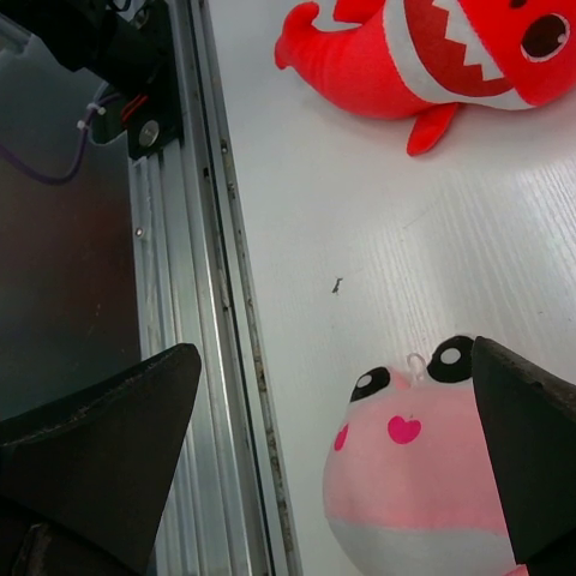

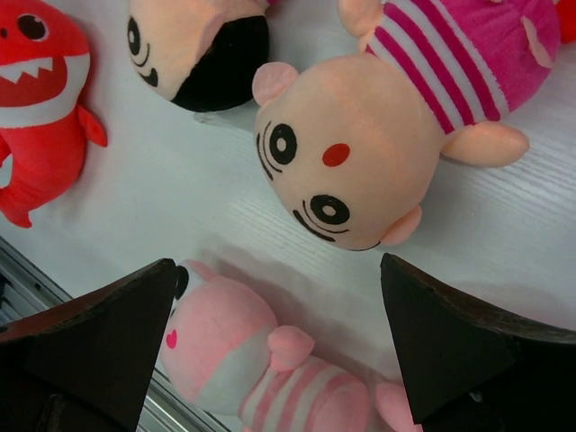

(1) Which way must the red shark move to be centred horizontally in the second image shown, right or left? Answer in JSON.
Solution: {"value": "right"}
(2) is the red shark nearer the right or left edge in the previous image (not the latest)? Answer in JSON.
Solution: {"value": "right"}
